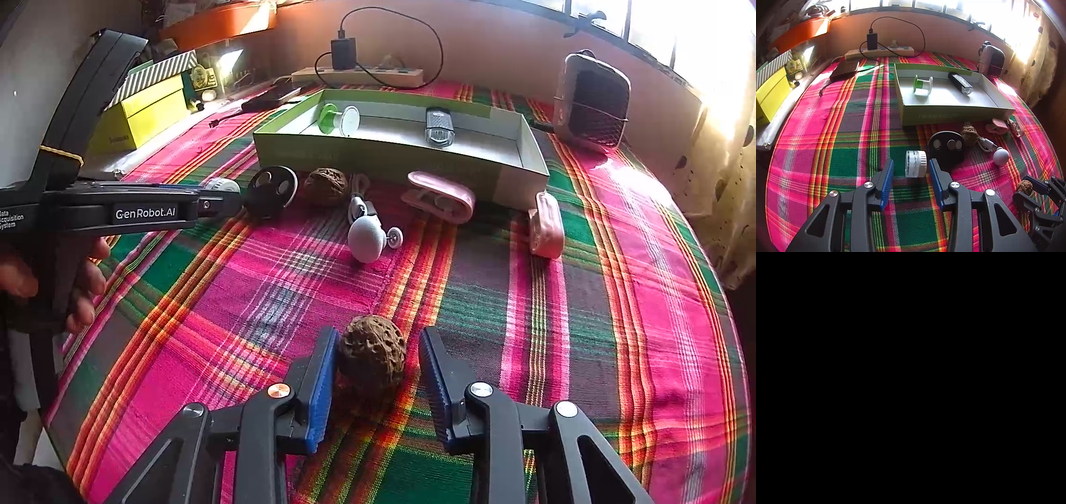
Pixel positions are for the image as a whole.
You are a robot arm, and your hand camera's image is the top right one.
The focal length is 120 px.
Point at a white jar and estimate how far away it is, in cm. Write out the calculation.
Pixel: (916, 164)
Edge pixels: (915, 177), (916, 150)
Size in pixels = sqrt((916 - 915)^2 + (177 - 150)^2) = 27 px
Physical size: about 2.6 cm
Distance = focal length * physical size / size in pixels = 120 * 2.6 / 27 = 11.6 cm
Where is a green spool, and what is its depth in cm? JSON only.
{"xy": [923, 85], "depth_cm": 20.0}
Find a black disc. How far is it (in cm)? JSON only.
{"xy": [947, 144], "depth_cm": 12.9}
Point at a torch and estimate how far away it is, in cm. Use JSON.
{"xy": [960, 83], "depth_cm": 22.6}
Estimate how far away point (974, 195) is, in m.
0.068
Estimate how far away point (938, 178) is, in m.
0.086
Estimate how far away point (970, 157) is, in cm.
14.2
